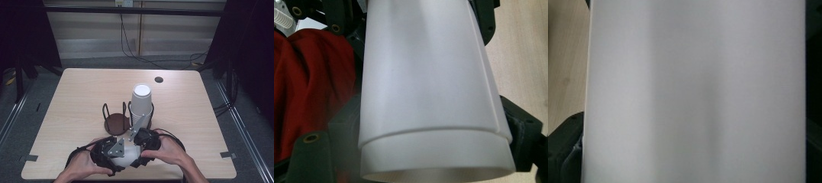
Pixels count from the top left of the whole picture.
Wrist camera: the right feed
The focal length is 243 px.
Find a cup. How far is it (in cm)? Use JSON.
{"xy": [692, 108], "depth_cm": 5.6}
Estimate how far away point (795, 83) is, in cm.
6.1
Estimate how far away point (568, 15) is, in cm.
19.5
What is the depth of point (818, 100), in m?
0.203
